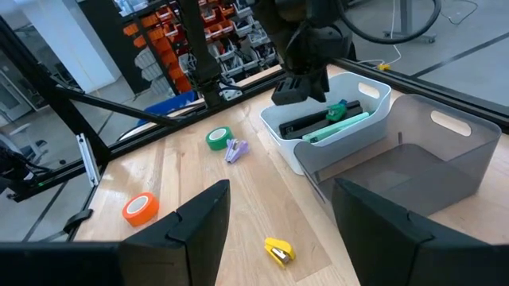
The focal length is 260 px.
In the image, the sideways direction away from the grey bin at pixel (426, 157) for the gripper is left.
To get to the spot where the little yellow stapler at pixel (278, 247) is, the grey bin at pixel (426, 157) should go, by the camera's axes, 214 mm to the left, 107 mm down and 49 mm back.
